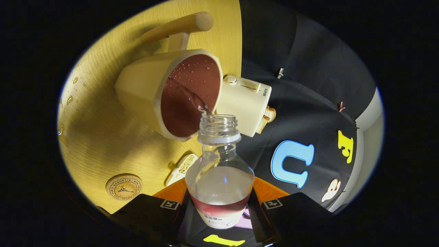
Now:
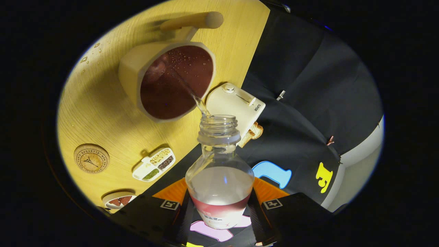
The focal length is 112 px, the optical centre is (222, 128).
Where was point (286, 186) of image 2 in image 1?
[312, 162]
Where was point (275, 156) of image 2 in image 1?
[293, 134]
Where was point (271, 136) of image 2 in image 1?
[284, 115]
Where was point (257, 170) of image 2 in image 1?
[280, 151]
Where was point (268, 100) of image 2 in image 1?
[270, 80]
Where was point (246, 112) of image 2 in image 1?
[255, 100]
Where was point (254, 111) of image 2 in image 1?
[263, 97]
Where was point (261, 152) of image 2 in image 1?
[279, 133]
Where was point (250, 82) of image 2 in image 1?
[247, 68]
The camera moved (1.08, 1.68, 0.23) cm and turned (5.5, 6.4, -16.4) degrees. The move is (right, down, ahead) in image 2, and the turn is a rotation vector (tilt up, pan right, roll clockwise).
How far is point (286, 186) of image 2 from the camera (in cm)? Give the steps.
Match in image 1: (312, 162)
Lens distortion: too large to triangulate
Depth by eye ~ 53.5 cm
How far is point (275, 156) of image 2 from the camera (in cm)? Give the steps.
Match in image 1: (293, 134)
Lens distortion: too large to triangulate
Depth by eye ~ 63.9 cm
